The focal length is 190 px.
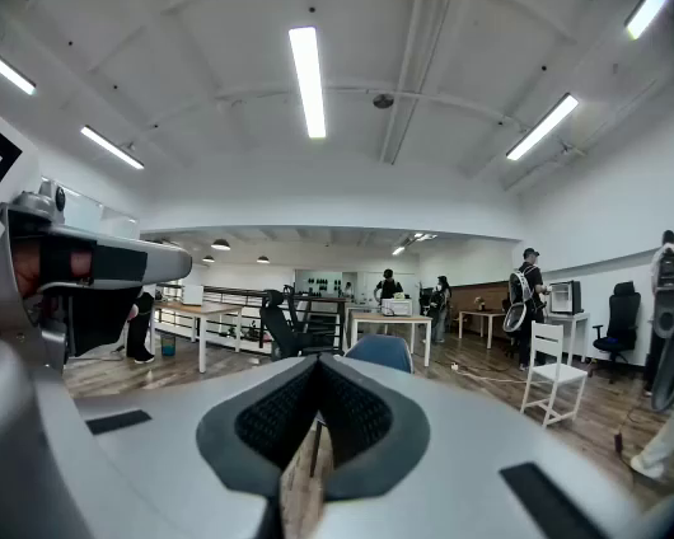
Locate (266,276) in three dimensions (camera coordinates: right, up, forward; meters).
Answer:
(-2.100, -0.223, 5.496)

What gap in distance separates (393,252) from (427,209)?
286.1 cm

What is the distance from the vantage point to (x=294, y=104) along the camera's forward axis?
198.3 cm

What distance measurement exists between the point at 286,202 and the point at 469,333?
17.803 feet

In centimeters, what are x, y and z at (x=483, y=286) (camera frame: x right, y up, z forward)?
(357.6, -45.0, 410.5)

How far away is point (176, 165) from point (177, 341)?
11.456 ft

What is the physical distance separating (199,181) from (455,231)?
464.3cm

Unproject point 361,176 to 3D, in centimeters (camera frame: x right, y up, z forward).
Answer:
(41.5, 149.9, 288.5)

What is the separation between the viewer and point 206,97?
64.96 inches

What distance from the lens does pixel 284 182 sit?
288.0cm

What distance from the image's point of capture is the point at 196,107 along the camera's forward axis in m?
1.774

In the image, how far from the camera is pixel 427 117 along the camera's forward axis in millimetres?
1998

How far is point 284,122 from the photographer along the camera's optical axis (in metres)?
2.289

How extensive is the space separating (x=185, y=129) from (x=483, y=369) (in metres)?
5.798

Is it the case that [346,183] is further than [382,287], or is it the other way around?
[382,287]

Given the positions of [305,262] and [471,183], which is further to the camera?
[305,262]

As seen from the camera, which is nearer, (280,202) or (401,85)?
(401,85)

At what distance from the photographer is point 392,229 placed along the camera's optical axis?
9.297ft

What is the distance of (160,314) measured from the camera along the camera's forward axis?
18.464 feet

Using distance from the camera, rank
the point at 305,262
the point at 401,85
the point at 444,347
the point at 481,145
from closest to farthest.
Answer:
the point at 401,85, the point at 481,145, the point at 444,347, the point at 305,262

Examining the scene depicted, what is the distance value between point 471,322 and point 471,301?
0.567 metres

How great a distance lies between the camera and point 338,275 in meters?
5.662

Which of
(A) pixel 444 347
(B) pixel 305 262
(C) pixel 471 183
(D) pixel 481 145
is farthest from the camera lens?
(B) pixel 305 262
